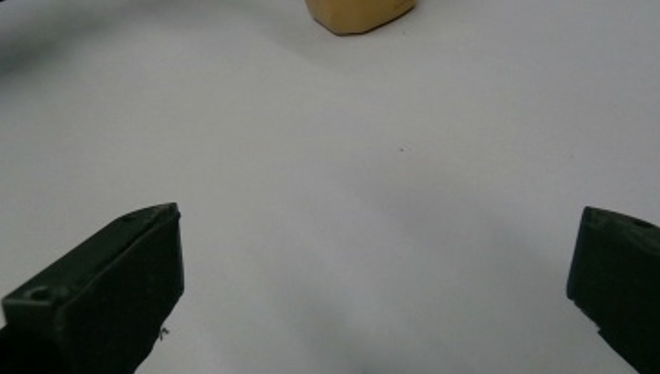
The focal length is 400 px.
Quick one: depth of pixel 265,369?
Answer:
0.145 m.
what depth is pixel 310,181 at
Answer:
0.200 m.
So how much further back is pixel 292,104 than pixel 128,287, then?
Answer:
0.174 m.
How far does pixel 22,232 lie from the point of view of this shot?
Answer:
0.219 m.
Does pixel 615,338 lie beyond 0.1 m of the camera? Yes or no?
Answer:
No.
Estimate how far pixel 22,232 lies from pixel 265,369 in the physical scene.
Answer:
0.169 m.
Along the viewing direction, how far away is pixel 294,44?
Answer:
0.289 m.
